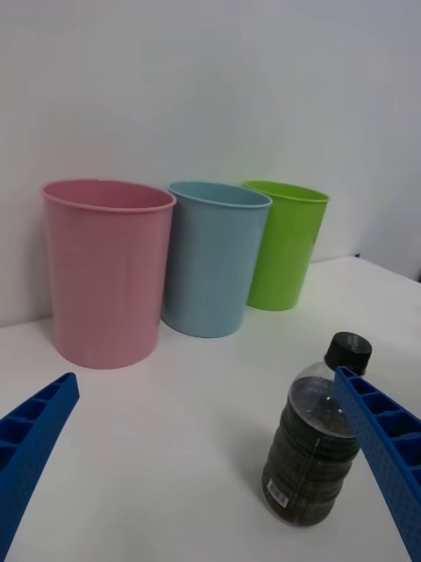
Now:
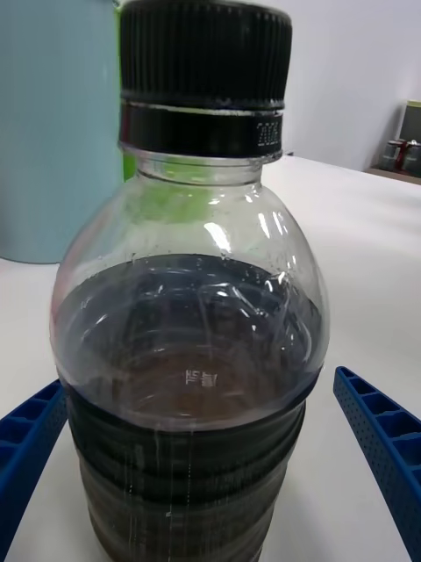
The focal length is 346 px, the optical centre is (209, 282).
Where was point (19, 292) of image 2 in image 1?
[189, 355]
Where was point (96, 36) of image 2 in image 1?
[259, 224]
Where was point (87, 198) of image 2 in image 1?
[231, 303]
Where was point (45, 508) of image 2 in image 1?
[234, 471]
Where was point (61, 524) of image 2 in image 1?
[243, 479]
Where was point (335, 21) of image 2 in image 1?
[405, 163]
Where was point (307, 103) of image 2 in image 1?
[376, 219]
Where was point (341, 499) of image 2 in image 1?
[371, 500]
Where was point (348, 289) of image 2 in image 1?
[390, 387]
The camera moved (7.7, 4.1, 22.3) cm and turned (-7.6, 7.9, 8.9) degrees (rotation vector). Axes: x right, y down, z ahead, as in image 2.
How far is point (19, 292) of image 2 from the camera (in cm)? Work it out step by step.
Same point in image 1: (189, 355)
Lens distortion: small
With the camera's turn undone = (189, 355) rotated by (7.6, -7.9, -8.9) degrees = (149, 315)
Parallax in x = 149 - 19 = 130 px
Pixels from centre = 149 - 209 = -60 px
Depth = (focal length · move right - pixels from centre · move ahead) / parallax = (346 · 7.7 - (-60) · 22.3) / 130 = (2664.2 - (-1338)) / 130 = 4002.2 / 130 = 30.8 cm
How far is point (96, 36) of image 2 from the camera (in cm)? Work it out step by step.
Same point in image 1: (259, 224)
Lens distortion: small
With the camera's turn undone = (259, 224) rotated by (7.6, -7.9, -8.9) degrees = (199, 173)
Parallax in y = 173 - 36 = 137 px
Pixels from centre = 173 - 282 = -109 px
Depth = (focal length · move down - pixels from centre · move ahead) / parallax = (346 · 4.1 - (-109) · 22.3) / 137 = (1418.6 - (-2430.7)) / 137 = 3849.3 / 137 = 28.1 cm
